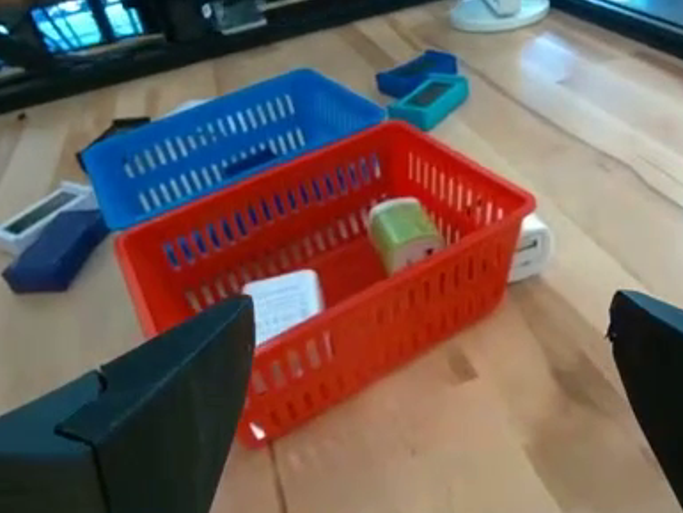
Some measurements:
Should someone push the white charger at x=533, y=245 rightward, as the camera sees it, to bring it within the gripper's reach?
no
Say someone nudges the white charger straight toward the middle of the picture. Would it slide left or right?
left
